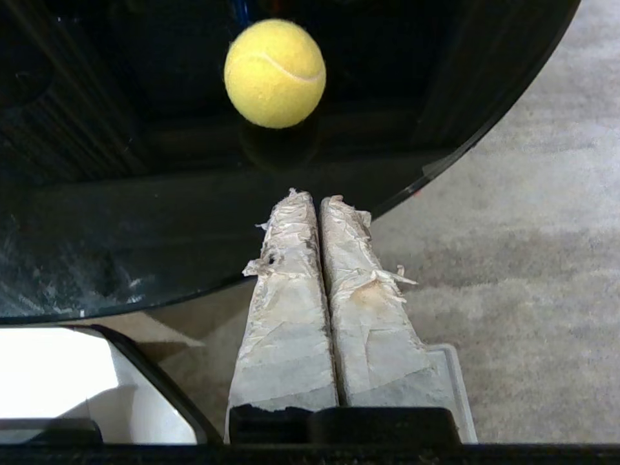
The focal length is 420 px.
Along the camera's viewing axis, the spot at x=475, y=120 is 0.299 metres out.
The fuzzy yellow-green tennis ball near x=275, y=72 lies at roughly 0.240 metres from the camera.
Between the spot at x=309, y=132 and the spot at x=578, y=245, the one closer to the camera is the spot at x=309, y=132.
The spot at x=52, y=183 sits 0.277 metres from the camera.
